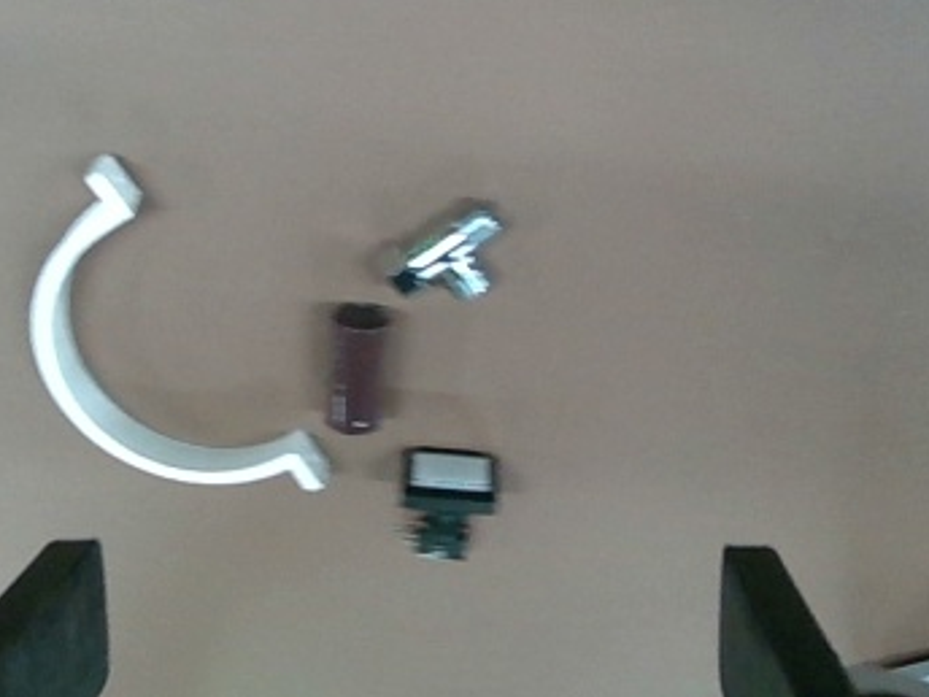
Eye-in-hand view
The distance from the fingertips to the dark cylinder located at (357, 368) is 36 cm.
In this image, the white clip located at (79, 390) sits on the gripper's left.
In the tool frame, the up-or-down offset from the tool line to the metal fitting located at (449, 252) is 1 cm up.
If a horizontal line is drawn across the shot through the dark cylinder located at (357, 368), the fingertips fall below it.
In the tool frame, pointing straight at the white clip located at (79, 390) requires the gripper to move down.
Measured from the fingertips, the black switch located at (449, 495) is 38 cm away.
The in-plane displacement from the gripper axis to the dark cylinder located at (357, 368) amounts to 5 cm left and 5 cm down.
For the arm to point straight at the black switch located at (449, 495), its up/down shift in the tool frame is 12 cm down.
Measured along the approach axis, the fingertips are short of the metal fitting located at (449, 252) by 34 cm.
